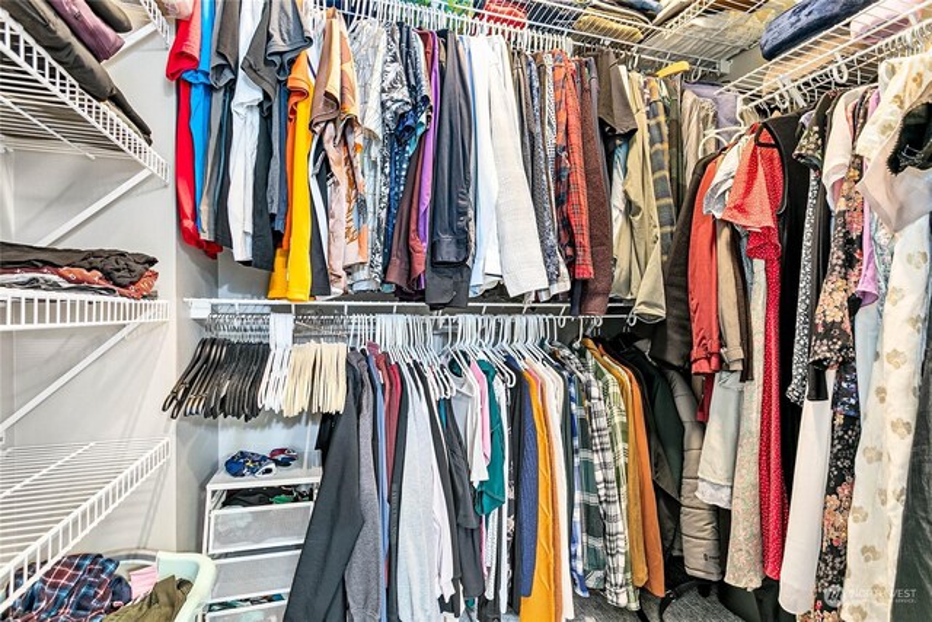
Q: camera distance: the plaid flannel shirt located at 605,484 less than the yellow shirt located at 297,191?
A: no
Q: camera distance: the spot at pixel 843,210 less than the purple shirt located at 430,150?
A: yes
Q: Please report the distance between the lens and the spot at pixel 773,155.
A: 1.52 metres
